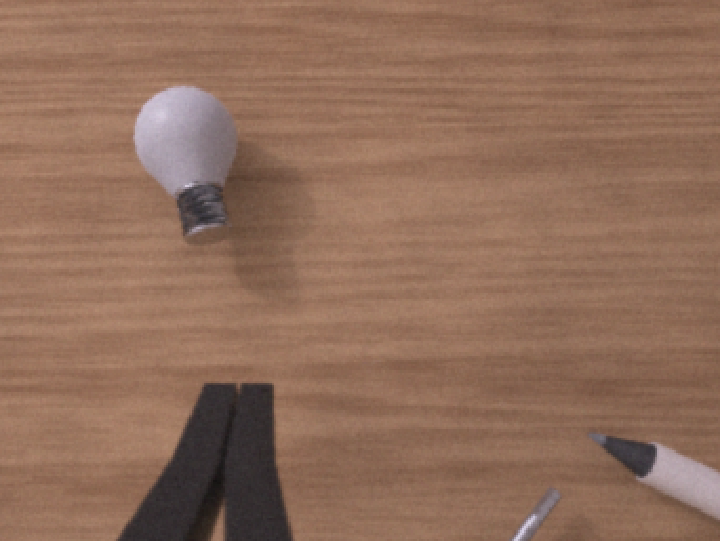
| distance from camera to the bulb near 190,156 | 19.9 cm. |
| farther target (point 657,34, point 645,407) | Point 657,34. |
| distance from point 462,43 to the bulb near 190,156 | 12.1 cm. |
